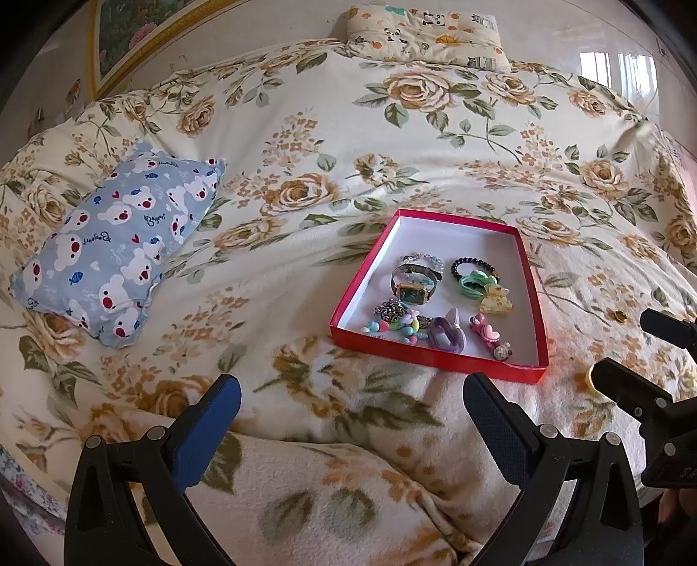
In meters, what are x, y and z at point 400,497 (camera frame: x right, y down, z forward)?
(0.034, 0.143, 0.153)

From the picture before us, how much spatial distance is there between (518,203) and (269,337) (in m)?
0.55

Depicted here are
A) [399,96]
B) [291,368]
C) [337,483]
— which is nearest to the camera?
[337,483]

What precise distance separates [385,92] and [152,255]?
2.052 ft

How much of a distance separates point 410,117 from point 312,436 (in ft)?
2.15

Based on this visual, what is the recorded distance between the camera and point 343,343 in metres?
0.27

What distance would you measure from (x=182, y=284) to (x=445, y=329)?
1.495 feet

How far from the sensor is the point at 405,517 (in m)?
0.14

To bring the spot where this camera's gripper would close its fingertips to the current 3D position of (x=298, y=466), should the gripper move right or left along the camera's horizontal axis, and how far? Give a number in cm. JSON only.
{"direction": "left", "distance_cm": 4.1}

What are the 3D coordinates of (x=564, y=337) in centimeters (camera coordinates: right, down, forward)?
(23.5, 4.3, 23.0)

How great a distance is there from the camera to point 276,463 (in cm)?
17.0

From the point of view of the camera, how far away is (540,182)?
521mm

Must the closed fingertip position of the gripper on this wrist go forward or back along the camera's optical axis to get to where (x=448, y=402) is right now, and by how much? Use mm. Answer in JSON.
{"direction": "forward", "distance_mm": 81}

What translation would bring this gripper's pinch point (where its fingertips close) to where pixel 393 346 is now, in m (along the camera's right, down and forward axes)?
(0.036, 0.008, 0.108)

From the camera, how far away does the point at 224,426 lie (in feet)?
0.28

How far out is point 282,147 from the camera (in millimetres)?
559

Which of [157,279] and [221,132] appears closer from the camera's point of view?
[157,279]

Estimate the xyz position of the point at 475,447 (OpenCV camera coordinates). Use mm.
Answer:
(97, 118, 175)

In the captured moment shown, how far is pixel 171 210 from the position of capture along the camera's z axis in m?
0.47

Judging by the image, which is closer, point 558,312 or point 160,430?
point 160,430

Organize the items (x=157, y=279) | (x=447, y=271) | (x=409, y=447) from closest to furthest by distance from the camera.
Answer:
(x=409, y=447) < (x=447, y=271) < (x=157, y=279)

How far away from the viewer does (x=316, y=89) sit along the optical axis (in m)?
0.49

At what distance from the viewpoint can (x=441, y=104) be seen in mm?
499

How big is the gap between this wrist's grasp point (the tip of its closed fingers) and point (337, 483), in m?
0.10

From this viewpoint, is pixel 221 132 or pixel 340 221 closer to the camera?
pixel 340 221

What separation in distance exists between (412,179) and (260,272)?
41.3 centimetres

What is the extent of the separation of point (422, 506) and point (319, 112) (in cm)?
71.4
